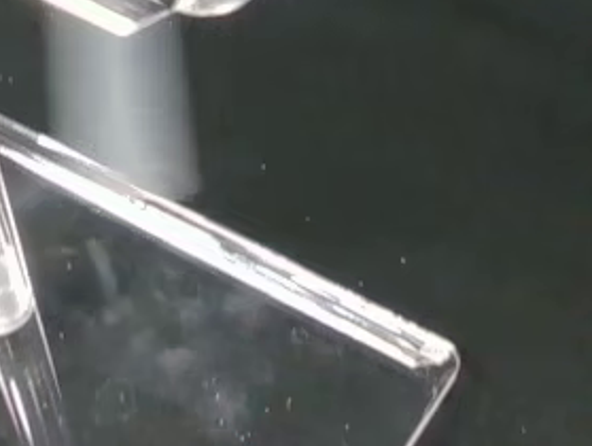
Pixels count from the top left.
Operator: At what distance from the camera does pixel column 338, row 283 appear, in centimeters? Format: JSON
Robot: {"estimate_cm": 32.4}
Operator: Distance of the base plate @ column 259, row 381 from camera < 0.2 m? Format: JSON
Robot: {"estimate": false}
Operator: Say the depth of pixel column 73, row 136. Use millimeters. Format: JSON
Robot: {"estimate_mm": 356}
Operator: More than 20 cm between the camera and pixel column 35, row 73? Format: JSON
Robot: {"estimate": true}
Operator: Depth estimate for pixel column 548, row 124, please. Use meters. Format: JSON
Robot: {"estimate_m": 0.358}
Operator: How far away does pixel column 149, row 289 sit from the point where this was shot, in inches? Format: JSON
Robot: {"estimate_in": 12.5}
